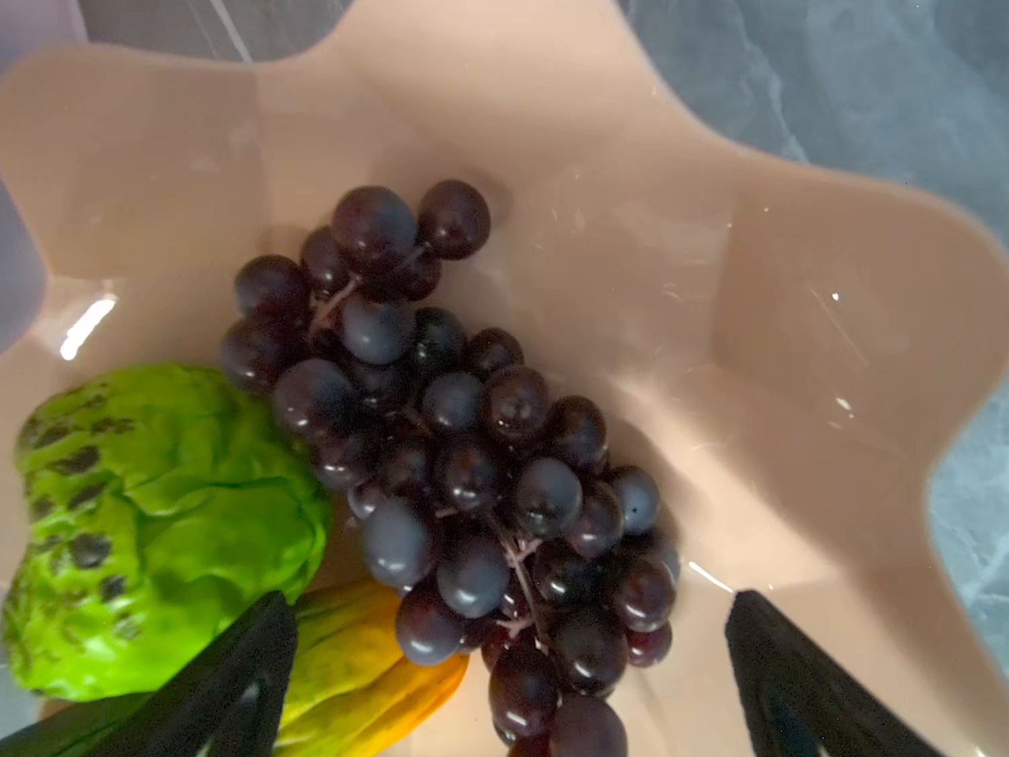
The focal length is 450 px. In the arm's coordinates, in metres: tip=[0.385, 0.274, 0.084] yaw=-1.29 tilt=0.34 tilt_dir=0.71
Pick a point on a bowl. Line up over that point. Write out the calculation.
Bowl: at (776, 311)
Spot straight below the gripper: (525, 548)
Error right in the picture: about 0.056 m
Error up in the picture: about 0.059 m
Picture right, in the arm's axes = (cos(yaw), sin(yaw)) = (cos(-1.29), sin(-1.29)) = (0.277, -0.961)
Picture up, in the arm's axes = (-sin(yaw), cos(yaw)) = (0.961, 0.277)
Move = error right * picture right + error up * picture up = 0.056 * (0.277, -0.961) + 0.059 * (0.961, 0.277) = (0.072, -0.037) m
Goal = tip + move = (0.385, 0.274) + (0.072, -0.037) = (0.457, 0.237) m
Distance to move = sqrt(0.072^2 + (-0.037)^2) = 0.081 m
Already lined up (within 0.02 m)? 0.081 >= 0.02, so no
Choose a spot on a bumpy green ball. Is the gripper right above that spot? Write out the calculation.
Bumpy green ball: at (180, 507)
Spot straight below the gripper: (525, 548)
Error right in the picture: about -0.069 m
Error up in the picture: about 0.021 m
Picture right, in the arm's axes = (cos(yaw), sin(yaw)) = (cos(-1.29), sin(-1.29)) = (0.277, -0.961)
Picture up, in the arm's axes = (-sin(yaw), cos(yaw)) = (0.961, 0.277)
Move = error right * picture right + error up * picture up = -0.069 * (0.277, -0.961) + 0.021 * (0.961, 0.277) = (0.001, 0.072) m
Goal = tip + move = (0.385, 0.274) + (0.001, 0.072) = (0.386, 0.346) m
Distance to move = sqrt(0.001^2 + 0.072^2) = 0.072 m
Lined up (within 0.02 m)? 0.072 >= 0.02, so no
